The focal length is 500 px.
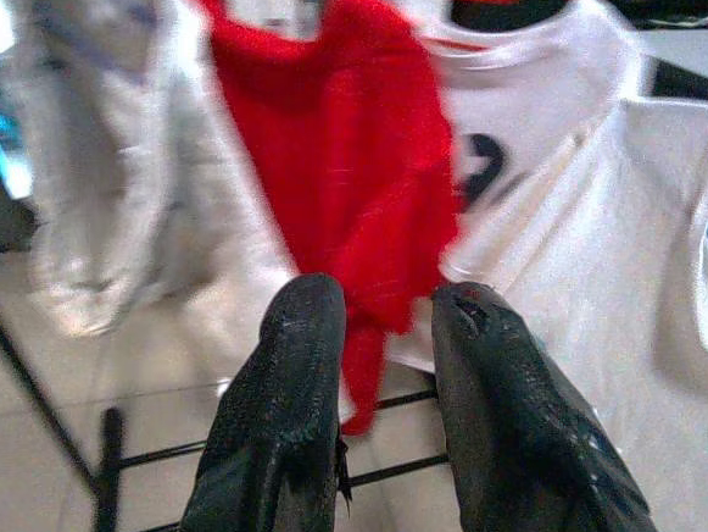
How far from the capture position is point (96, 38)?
1.335 ft

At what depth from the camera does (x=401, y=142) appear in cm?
42.5

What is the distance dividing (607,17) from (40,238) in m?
0.552

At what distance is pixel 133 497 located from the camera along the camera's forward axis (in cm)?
85.2

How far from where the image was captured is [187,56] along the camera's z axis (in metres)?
0.337

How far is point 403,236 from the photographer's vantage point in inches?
18.10

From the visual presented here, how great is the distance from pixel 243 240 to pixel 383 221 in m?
0.130

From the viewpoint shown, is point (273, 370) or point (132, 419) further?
point (132, 419)

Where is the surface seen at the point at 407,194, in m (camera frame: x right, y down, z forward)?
(0.047, -0.063, 0.439)

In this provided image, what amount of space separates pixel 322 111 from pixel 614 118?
0.910 feet

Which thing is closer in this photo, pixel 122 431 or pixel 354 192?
pixel 354 192

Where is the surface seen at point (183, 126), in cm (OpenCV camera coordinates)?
(-12.2, -10.0, 35.1)

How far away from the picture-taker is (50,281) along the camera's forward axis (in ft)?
1.513

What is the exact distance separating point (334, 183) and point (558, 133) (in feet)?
0.769

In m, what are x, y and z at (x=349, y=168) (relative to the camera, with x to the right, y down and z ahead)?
(-0.005, -0.088, 0.451)

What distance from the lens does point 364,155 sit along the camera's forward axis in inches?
17.36

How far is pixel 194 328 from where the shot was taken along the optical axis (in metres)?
0.500

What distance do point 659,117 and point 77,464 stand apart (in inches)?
33.80

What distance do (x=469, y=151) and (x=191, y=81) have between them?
310 millimetres

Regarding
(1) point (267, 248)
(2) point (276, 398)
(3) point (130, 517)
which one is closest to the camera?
(2) point (276, 398)

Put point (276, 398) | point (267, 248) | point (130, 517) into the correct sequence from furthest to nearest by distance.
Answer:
point (130, 517) → point (267, 248) → point (276, 398)

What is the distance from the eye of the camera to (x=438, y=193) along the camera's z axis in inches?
17.29
